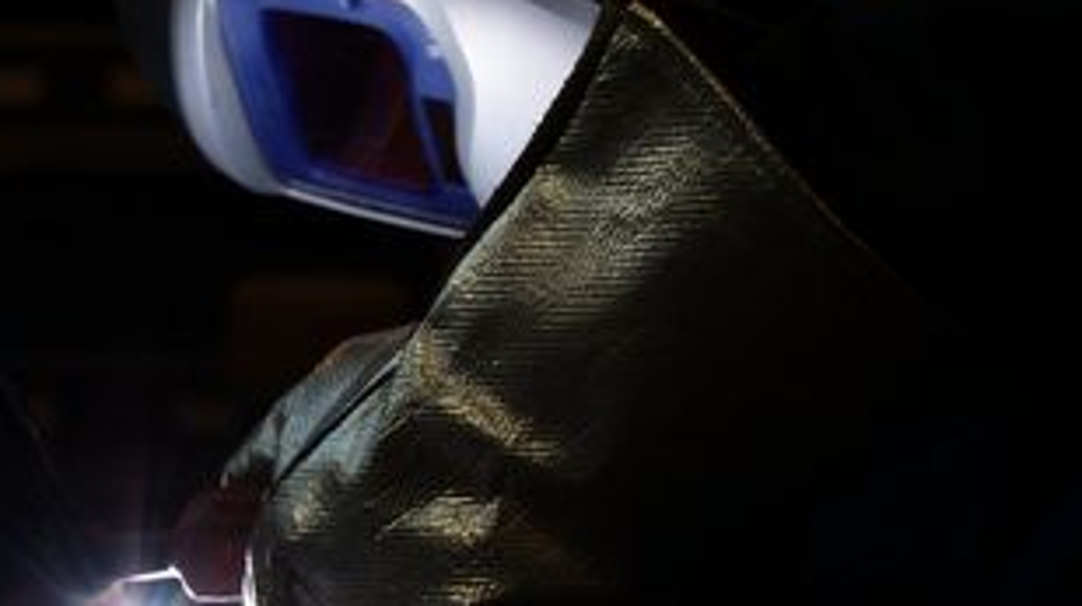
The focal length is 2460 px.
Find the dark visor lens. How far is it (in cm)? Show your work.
Location: (348, 99)
Opposite edges: (285, 12), (414, 187)
Size in pixels = √((414 - 285)² + (187 - 12)²) = 217 px
Real size ≈ 10.4 cm
Distance = focal length · real size / size in pixels = 2460 · 10.4 / 217 = 117.9 cm
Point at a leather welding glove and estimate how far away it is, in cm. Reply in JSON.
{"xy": [569, 467], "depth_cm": 77.3}
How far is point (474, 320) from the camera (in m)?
0.80
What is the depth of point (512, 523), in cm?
78.3
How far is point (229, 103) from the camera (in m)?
1.14
